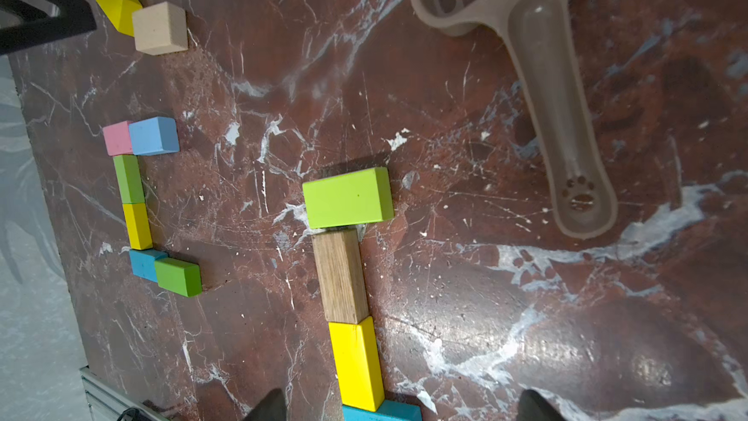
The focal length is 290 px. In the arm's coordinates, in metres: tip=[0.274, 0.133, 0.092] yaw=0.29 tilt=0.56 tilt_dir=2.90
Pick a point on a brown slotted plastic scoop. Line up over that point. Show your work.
Brown slotted plastic scoop: at (522, 7)
Where the gripper would land: (472, 302)
Offset right in the picture ≈ 0.019 m
Offset up in the picture ≈ 0.130 m
Picture right, in the arm's axes = (cos(yaw), sin(yaw)) = (cos(0.29), sin(0.29)) = (0.958, 0.286)
Picture up, in the arm's axes = (-sin(yaw), cos(yaw)) = (-0.286, 0.958)
Move = offset right · picture right + offset up · picture up = 0.019 · (0.958, 0.286) + 0.130 · (-0.286, 0.958) = (-0.019, 0.130) m
Target = tip + move = (0.274, 0.133) + (-0.019, 0.130) = (0.255, 0.263) m
Length of the move = √((-0.019)² + 0.130²) = 0.131 m
Already lined up (within 0.02 m)? 0.131 ≥ 0.02, so no
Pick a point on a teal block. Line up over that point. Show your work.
Teal block: at (143, 259)
Where the gripper would land: (472, 302)
Offset right in the picture ≈ -0.371 m
Offset up in the picture ≈ -0.022 m (measured parallel to the ground, though from here the point appears above the landing spot)
Picture right, in the arm's axes = (cos(yaw), sin(yaw)) = (cos(0.29), sin(0.29)) = (0.958, 0.286)
Picture up, in the arm's axes = (-sin(yaw), cos(yaw)) = (-0.286, 0.958)
Move = offset right · picture right + offset up · picture up = -0.371 · (0.958, 0.286) + (-0.022) · (-0.286, 0.958) = (-0.349, -0.127) m
Target = tip + move = (0.274, 0.133) + (-0.349, -0.127) = (-0.075, 0.006) m
Length of the move = √((-0.349)² + (-0.127)²) = 0.371 m
Already lined up (within 0.02 m)? 0.371 ≥ 0.02, so no
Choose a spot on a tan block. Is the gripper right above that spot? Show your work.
Tan block: at (160, 27)
Where the gripper would land: (472, 302)
Offset right in the picture ≈ -0.266 m
Offset up in the picture ≈ 0.179 m
Picture right, in the arm's axes = (cos(yaw), sin(yaw)) = (cos(0.29), sin(0.29)) = (0.958, 0.286)
Picture up, in the arm's axes = (-sin(yaw), cos(yaw)) = (-0.286, 0.958)
Move = offset right · picture right + offset up · picture up = -0.266 · (0.958, 0.286) + 0.179 · (-0.286, 0.958) = (-0.306, 0.095) m
Target = tip + move = (0.274, 0.133) + (-0.306, 0.095) = (-0.032, 0.228) m
Length of the move = √((-0.306)² + 0.095²) = 0.320 m
Lined up (within 0.02 m)? 0.320 ≥ 0.02, so no
